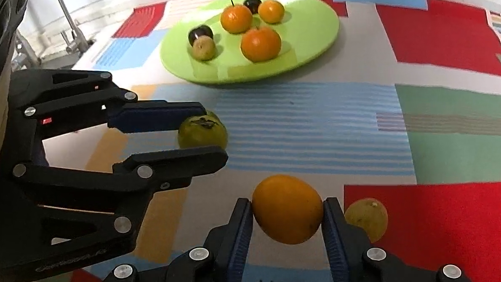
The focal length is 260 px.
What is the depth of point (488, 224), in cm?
14.1
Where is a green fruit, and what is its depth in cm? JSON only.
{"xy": [199, 129], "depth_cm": 13.5}
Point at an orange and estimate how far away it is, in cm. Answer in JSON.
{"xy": [286, 205], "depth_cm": 10.6}
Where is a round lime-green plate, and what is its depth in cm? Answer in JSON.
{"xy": [307, 30], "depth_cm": 28.8}
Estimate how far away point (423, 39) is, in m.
0.286
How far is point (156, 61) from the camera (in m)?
0.296
